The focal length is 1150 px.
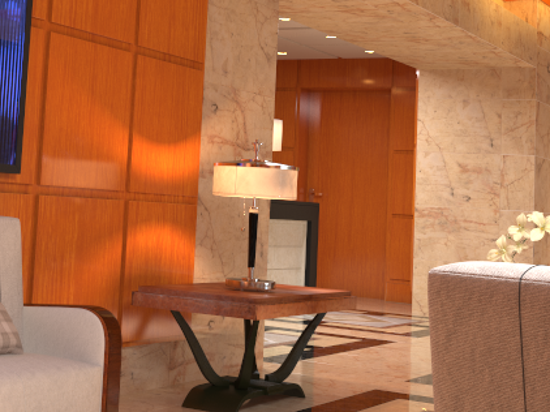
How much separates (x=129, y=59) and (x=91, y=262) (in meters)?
1.11

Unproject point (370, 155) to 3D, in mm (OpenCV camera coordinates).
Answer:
(1241, -668, 15420)

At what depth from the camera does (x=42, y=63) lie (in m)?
5.48

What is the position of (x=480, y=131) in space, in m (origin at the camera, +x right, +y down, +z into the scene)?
(2.24, -0.84, 13.08)

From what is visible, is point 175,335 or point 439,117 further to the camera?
point 439,117

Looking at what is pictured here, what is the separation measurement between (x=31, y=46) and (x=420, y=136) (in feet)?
27.7

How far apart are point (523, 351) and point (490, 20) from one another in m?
9.56

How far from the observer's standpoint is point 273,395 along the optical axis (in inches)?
266

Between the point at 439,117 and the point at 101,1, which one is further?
the point at 439,117

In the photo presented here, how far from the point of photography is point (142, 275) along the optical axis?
6404mm

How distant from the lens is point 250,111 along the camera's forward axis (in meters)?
7.59

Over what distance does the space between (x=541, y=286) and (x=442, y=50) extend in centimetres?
1001

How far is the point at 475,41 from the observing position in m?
11.1

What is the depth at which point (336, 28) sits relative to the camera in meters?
10.6

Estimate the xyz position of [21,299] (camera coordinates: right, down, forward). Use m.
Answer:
(-1.09, 0.40, 4.96)

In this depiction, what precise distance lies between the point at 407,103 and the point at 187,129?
331 inches

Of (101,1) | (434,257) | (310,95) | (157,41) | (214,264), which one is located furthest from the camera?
(310,95)

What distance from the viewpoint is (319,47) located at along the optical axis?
1339cm

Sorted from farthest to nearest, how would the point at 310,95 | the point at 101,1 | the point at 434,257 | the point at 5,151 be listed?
the point at 310,95 → the point at 434,257 → the point at 101,1 → the point at 5,151

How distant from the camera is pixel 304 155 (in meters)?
15.7

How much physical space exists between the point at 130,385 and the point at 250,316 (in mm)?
1075

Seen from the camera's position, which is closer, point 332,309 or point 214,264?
point 332,309

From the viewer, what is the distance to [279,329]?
10531 mm
